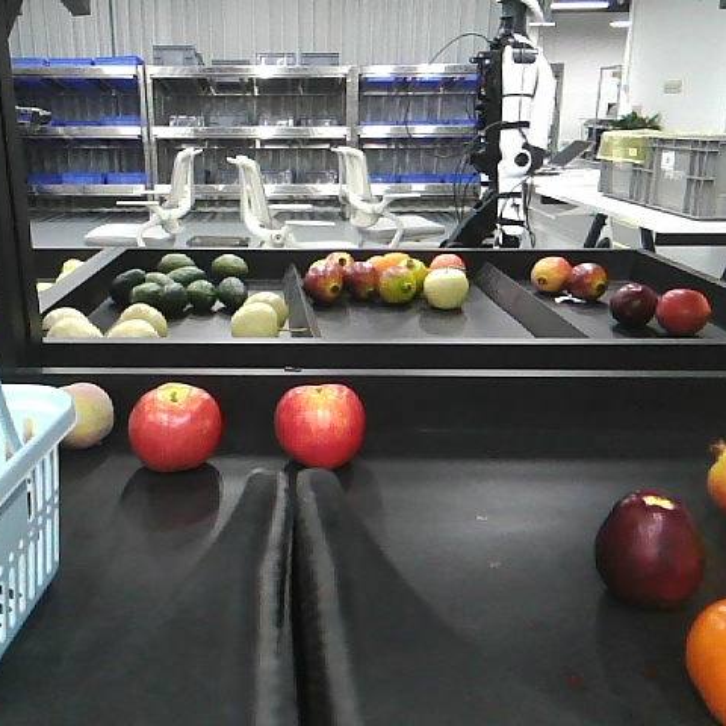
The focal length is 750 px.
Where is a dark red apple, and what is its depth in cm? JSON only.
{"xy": [648, 540], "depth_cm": 55.7}
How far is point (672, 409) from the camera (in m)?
0.899
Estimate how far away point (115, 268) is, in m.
1.604
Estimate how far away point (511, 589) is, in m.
0.607
